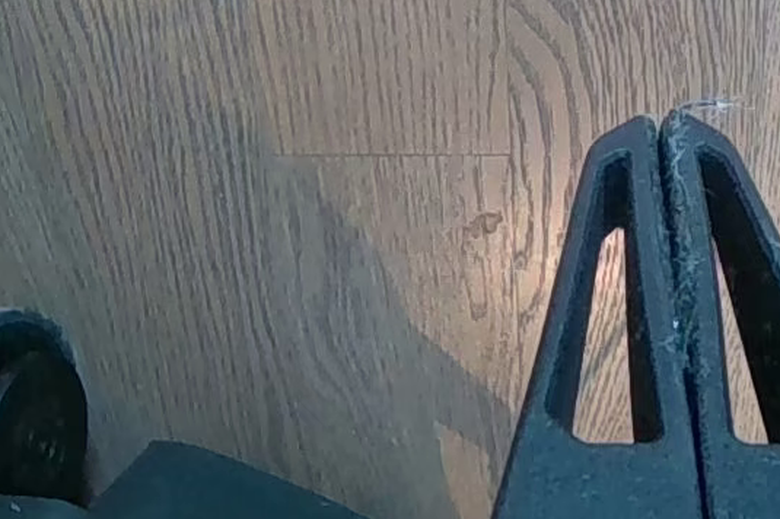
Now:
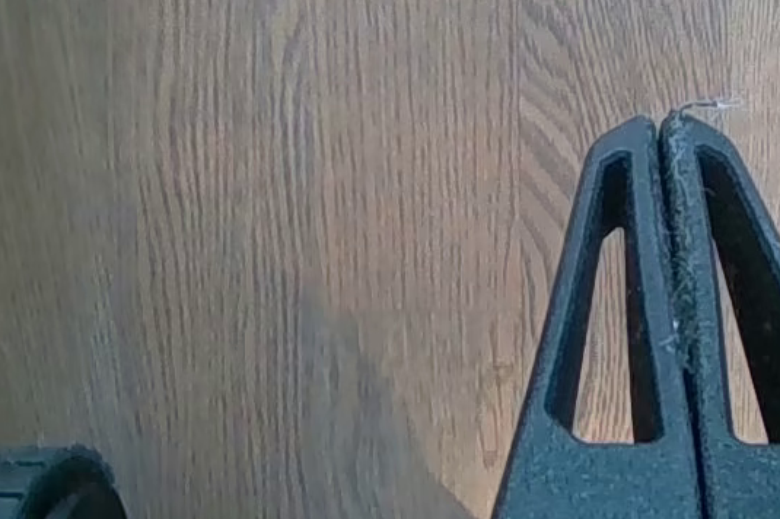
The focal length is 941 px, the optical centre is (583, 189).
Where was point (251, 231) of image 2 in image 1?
[176, 61]
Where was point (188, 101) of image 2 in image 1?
out of view
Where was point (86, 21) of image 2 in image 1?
out of view
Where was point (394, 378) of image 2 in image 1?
[365, 228]
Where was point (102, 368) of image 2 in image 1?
[26, 216]
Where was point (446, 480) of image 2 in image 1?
[431, 332]
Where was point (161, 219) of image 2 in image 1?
[63, 47]
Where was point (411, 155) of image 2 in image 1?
out of view
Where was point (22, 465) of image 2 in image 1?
out of view
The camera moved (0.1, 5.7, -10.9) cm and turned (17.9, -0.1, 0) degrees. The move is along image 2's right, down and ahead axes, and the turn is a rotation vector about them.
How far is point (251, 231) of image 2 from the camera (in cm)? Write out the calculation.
In image 1: (176, 61)
Lens distortion: small
Without the rotation = (176, 61) rotated by (-17.9, 0.1, 0) degrees = (175, 358)
Parallax in y = 358 - 231 = 127 px
Pixels from centre = 358 - 189 = 169 px
Depth = (focal length * move down - pixels from centre * move ahead) / parallax = (941 * 5.7 - 169 * (-10.9)) / 127 = (5363.7 - (-1842.1)) / 127 = 7205.8 / 127 = 56.7 cm
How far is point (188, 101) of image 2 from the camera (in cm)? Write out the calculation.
In image 1: out of view, so can't triangulate
Estimated depth ~ 56.1 cm
